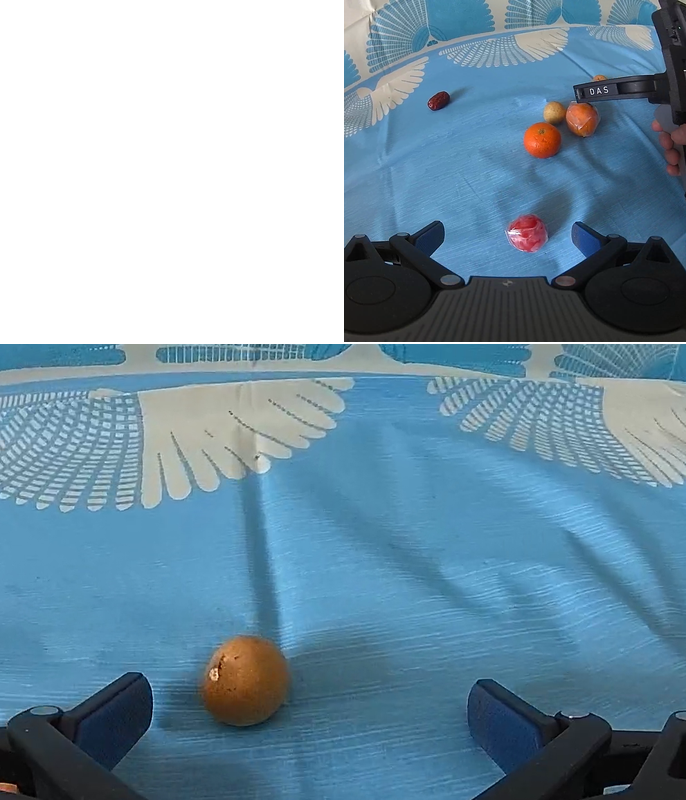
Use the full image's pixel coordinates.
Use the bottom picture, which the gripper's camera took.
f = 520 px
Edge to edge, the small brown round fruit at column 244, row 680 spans 26 mm.
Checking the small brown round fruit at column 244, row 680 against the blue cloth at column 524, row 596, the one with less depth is the small brown round fruit.
